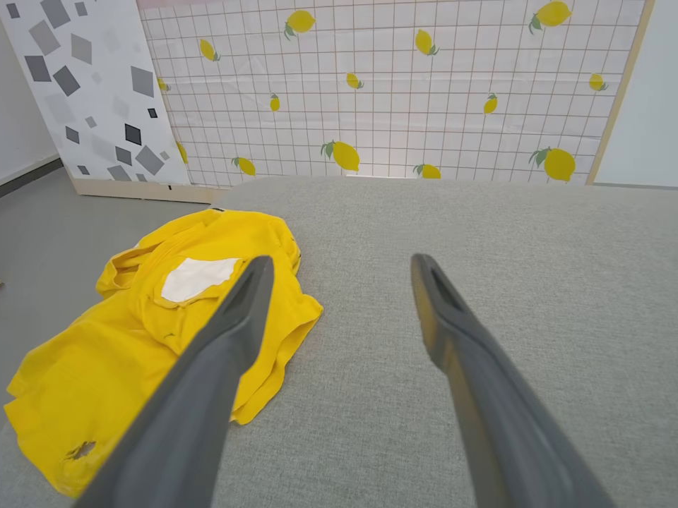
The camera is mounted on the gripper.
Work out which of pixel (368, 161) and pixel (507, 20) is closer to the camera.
Pixel (507, 20)
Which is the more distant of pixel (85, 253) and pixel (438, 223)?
Pixel (85, 253)
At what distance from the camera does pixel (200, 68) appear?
36.4 inches
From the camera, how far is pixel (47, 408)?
9.7 inches
